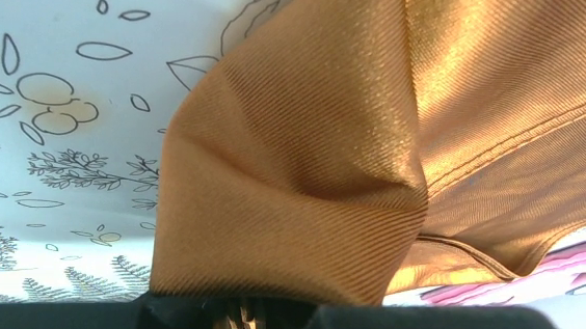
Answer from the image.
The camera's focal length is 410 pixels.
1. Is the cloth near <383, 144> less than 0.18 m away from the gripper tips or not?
yes
